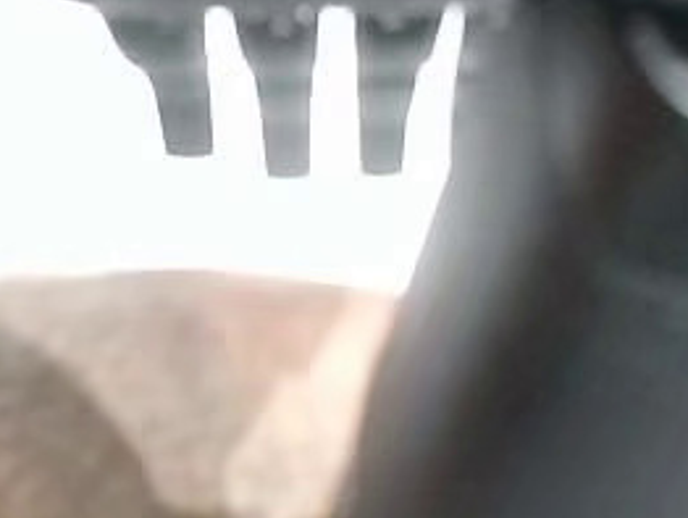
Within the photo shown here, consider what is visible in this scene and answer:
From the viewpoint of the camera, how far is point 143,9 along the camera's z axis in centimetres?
7.5

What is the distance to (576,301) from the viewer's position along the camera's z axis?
5.5 centimetres

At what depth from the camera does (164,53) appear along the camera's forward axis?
12.4 cm

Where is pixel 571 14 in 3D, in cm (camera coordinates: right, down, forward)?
(1.5, -1.7, 5.3)

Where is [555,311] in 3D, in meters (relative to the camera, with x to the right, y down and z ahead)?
(0.015, 0.004, 0.056)

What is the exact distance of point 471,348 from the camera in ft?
0.20

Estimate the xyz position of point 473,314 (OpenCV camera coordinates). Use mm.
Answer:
(10, 4, 61)

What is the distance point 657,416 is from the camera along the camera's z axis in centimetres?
5.7

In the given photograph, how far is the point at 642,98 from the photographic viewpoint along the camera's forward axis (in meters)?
0.05

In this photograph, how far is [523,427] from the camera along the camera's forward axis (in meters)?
0.06

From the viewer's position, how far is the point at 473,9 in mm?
71

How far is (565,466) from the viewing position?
0.201ft
